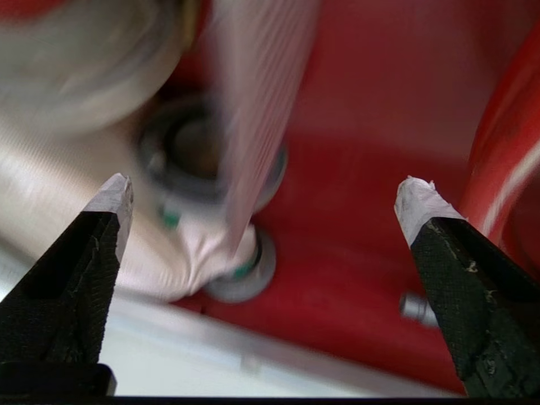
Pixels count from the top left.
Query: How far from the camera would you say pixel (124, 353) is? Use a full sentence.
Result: Pixel (124, 353) appears at a camera distance of 39.1 cm.
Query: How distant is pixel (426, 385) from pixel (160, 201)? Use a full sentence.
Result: A straight line from pixel (160, 201) to pixel (426, 385) would be 34.9 cm long.
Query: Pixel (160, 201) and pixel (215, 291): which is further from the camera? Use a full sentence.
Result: As for pixel (160, 201) and pixel (215, 291), the farther away is pixel (215, 291).
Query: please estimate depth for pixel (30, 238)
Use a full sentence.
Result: From the lens, pixel (30, 238) is about 29.6 cm away.
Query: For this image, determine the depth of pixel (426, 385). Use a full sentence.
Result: The depth of pixel (426, 385) is 40.1 cm.
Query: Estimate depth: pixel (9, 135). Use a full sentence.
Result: The distance from the camera to pixel (9, 135) is 19.0 cm.
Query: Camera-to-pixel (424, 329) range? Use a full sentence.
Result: Pixel (424, 329) sits 42.6 cm from the camera.
